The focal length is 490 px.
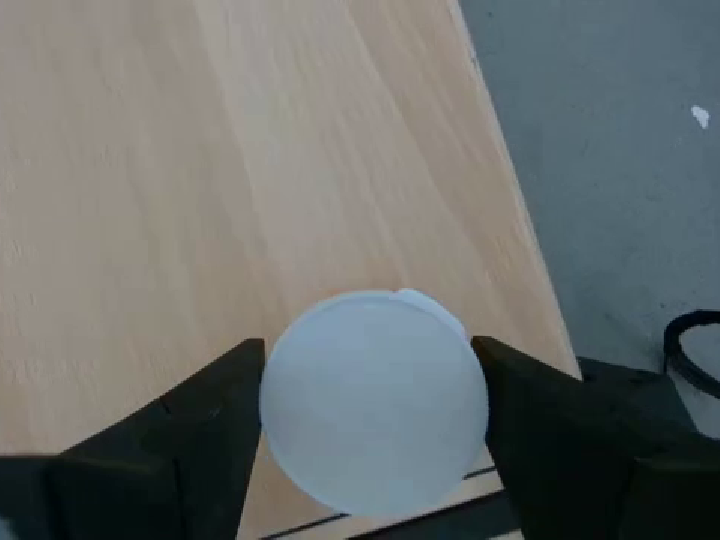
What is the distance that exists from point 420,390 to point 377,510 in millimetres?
26

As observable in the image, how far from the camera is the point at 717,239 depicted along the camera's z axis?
1.211 meters

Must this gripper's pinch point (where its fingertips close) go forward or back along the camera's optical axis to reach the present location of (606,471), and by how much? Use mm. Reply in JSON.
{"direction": "back", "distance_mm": 45}

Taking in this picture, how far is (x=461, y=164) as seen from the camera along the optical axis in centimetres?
17.3

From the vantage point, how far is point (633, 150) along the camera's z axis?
1.209 meters

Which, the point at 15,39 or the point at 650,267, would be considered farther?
the point at 650,267

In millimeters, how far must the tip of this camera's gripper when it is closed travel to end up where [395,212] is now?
73

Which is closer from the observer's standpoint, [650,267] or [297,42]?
[297,42]

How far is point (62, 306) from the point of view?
0.520 feet

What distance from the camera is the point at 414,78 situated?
0.173 metres

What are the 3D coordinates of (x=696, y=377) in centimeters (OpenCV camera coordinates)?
(74.8, 24.0, 114.2)

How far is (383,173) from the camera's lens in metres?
0.170

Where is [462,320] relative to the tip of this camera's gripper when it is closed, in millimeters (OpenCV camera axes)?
(34, -2, 62)

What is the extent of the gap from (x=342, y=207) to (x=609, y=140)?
1.231 m

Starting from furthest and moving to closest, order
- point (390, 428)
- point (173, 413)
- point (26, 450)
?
point (26, 450), point (390, 428), point (173, 413)

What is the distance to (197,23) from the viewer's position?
167mm

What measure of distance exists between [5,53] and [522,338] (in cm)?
20.7

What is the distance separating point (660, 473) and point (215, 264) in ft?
0.453

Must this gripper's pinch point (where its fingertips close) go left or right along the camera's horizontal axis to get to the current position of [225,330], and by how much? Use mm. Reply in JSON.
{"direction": "left", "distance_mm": 47}

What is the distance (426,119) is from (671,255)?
1246mm

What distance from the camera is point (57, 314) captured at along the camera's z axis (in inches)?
6.23

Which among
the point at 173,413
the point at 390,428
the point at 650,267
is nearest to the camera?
the point at 173,413

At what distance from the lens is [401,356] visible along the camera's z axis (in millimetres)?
99

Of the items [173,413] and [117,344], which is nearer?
[173,413]

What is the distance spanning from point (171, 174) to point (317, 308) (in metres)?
0.094

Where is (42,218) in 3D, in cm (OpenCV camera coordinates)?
(-11.0, -1.8, 15.9)

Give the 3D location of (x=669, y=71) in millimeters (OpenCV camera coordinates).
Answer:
(739, -477, 1227)
